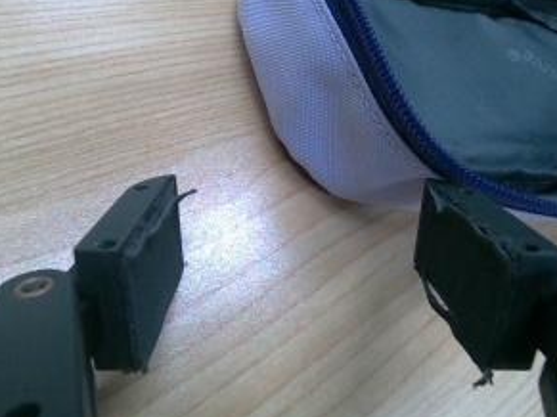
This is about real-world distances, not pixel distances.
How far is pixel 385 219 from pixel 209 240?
5.6 centimetres

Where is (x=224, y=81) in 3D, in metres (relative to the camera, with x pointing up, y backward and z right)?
(0.042, -0.136, -0.018)

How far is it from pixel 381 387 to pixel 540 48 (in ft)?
0.578

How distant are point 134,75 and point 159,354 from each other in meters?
0.082

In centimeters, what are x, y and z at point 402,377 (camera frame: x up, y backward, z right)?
(-4.5, -10.9, 3.3)

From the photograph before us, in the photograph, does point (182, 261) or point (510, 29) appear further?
point (510, 29)

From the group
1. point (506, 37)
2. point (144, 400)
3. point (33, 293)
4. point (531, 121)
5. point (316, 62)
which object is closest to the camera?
point (33, 293)

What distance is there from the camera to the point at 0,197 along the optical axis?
9.8 cm

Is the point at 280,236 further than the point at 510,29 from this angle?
No

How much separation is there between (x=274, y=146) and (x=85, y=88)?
57 mm

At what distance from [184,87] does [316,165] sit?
4.9 centimetres

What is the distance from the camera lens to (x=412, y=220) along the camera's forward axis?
13.4 cm

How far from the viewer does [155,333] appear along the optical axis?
0.242ft

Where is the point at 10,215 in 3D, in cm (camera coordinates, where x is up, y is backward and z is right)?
(-0.2, -9.7, -6.3)

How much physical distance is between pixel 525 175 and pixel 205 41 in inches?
4.64

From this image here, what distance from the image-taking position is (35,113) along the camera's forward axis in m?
0.110

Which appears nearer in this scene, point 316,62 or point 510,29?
point 316,62

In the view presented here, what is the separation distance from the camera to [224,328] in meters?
0.101

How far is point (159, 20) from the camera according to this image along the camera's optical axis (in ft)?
0.457

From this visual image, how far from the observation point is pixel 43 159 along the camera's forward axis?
4.15 inches

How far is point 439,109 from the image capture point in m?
0.149

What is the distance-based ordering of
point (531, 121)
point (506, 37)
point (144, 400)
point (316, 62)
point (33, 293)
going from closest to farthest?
point (33, 293), point (144, 400), point (316, 62), point (531, 121), point (506, 37)

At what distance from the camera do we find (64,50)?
12.2 centimetres
